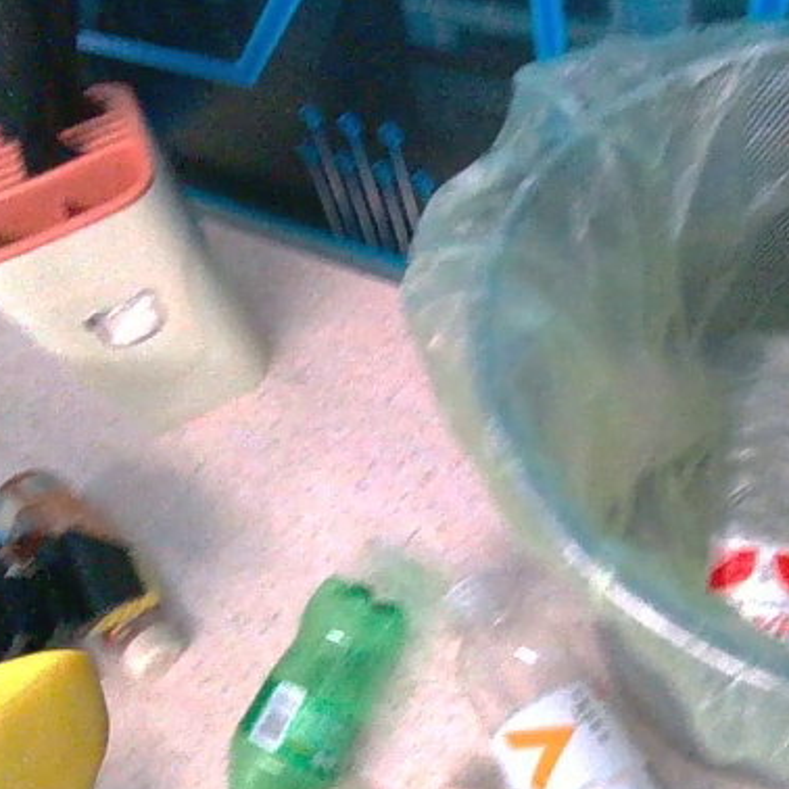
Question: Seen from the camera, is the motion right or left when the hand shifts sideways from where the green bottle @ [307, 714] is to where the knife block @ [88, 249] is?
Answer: Left.

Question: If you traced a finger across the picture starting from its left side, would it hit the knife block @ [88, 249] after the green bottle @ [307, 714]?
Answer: No.

